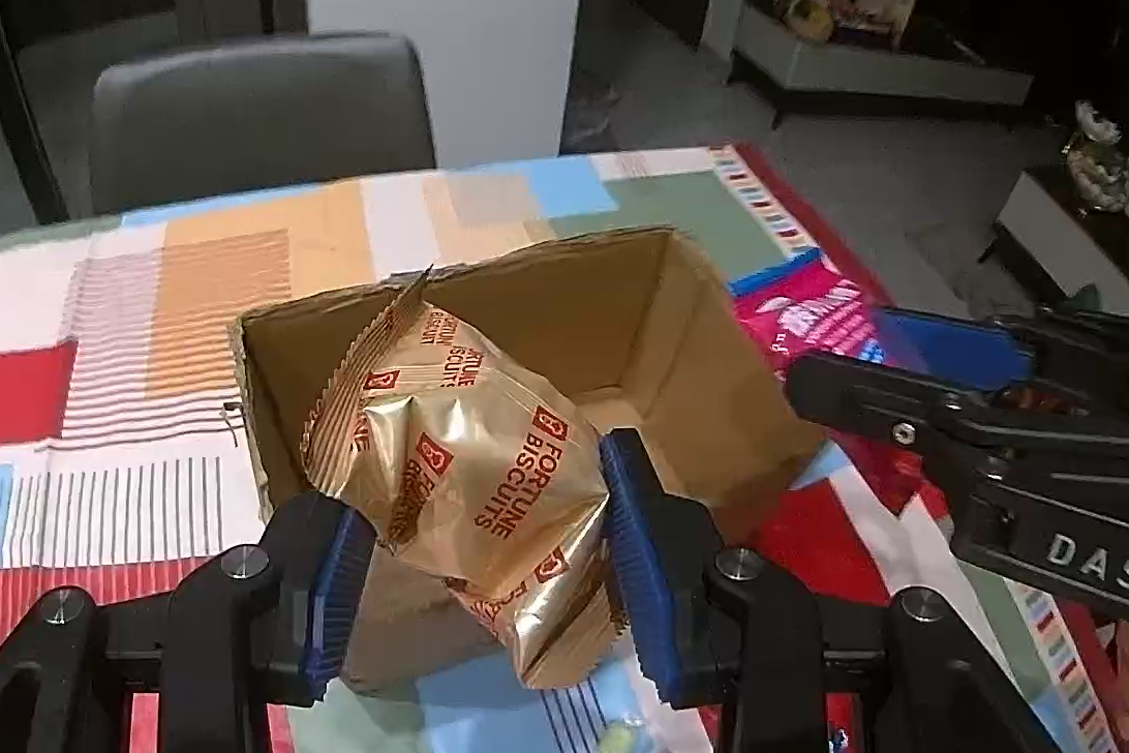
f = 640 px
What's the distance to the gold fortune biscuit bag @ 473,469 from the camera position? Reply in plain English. In this image, the depth of the gold fortune biscuit bag @ 473,469 is roughly 9.9 cm.
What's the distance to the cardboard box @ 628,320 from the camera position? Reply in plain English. In this image, the depth of the cardboard box @ 628,320 is roughly 37.5 cm.
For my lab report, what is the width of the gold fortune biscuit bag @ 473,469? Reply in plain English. To grasp the gold fortune biscuit bag @ 473,469, the gripper must open about 4.1 cm.
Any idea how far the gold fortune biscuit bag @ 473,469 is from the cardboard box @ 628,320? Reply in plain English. As the crow flies, the gold fortune biscuit bag @ 473,469 to the cardboard box @ 628,320 is 28.9 cm.
